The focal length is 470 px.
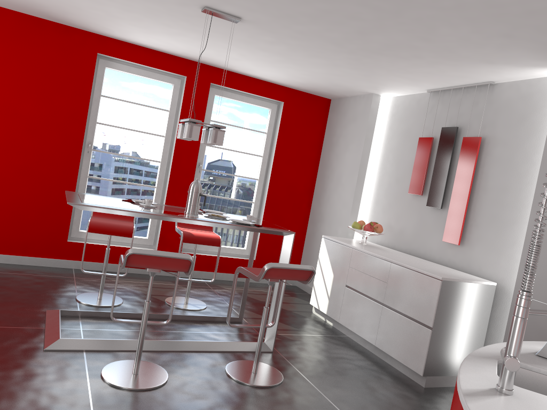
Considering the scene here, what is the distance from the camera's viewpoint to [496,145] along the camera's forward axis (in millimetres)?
4176

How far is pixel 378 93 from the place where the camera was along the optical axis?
218 inches

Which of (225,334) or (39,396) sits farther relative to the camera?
(225,334)

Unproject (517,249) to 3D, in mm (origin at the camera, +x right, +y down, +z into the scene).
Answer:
(1981, 358, 3849)

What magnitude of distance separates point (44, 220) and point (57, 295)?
3.92ft

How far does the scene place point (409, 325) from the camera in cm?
387

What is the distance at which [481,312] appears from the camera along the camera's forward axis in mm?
3860

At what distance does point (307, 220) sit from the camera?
6515mm

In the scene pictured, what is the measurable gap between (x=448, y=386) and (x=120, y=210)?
2.89 meters

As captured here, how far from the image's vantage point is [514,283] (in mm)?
3832

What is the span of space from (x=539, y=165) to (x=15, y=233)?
5.07 metres

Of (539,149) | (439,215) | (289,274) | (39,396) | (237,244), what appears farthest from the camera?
(237,244)

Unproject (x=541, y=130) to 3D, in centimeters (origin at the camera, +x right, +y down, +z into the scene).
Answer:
(215, -60, 381)

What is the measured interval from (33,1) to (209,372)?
12.0 feet

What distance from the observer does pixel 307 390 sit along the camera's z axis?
10.7 feet

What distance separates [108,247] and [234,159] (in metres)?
2.24

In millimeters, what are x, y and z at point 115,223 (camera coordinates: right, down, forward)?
(-1422, 170, 4253)

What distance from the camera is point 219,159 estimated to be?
19.7ft

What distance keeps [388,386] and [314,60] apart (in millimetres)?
3005

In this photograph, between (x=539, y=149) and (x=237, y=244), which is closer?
(x=539, y=149)

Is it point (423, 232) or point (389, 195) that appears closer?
point (423, 232)

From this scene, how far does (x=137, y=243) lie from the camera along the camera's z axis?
5.70m

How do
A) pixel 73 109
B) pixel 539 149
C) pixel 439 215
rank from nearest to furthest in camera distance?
pixel 539 149 < pixel 439 215 < pixel 73 109
